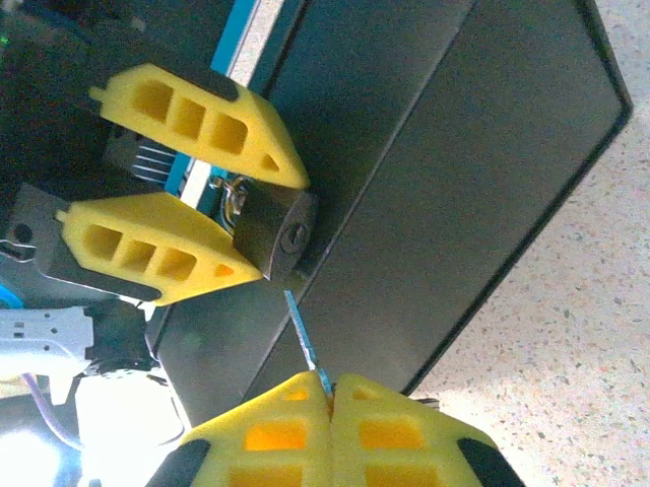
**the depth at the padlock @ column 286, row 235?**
0.13 m

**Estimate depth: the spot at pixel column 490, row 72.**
0.13 m

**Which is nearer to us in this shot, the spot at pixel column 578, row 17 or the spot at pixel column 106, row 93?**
the spot at pixel column 106, row 93

